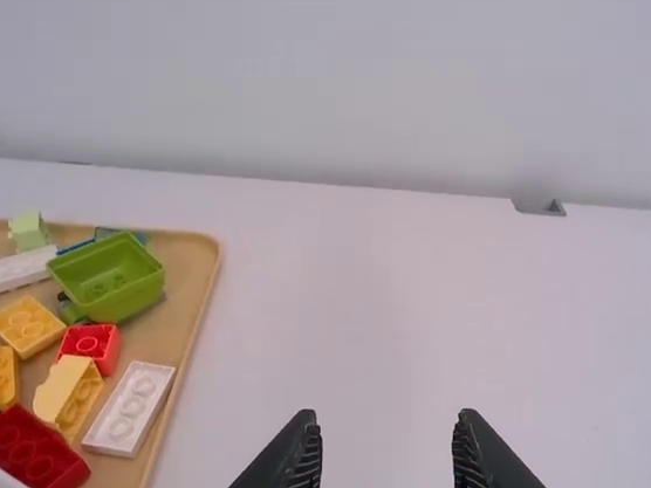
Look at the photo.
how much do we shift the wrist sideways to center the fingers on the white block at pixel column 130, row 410 172 mm to the left
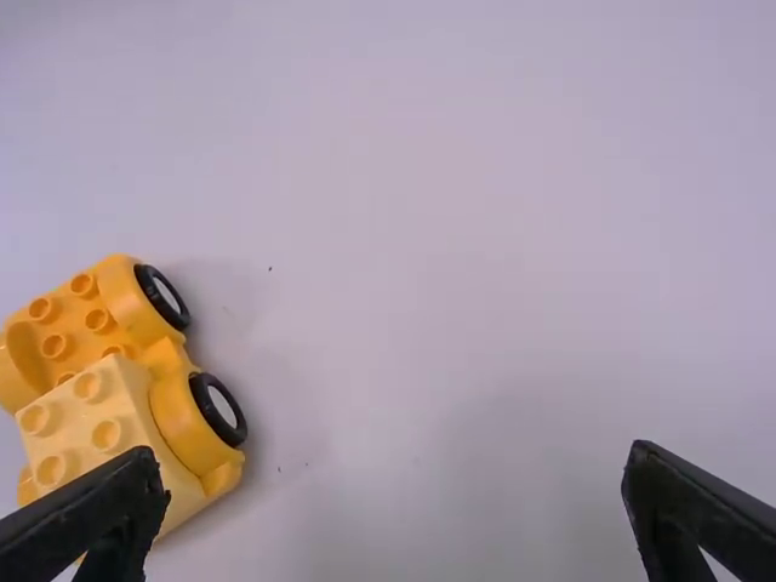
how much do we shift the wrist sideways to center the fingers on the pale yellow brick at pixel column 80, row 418 87 mm to the left
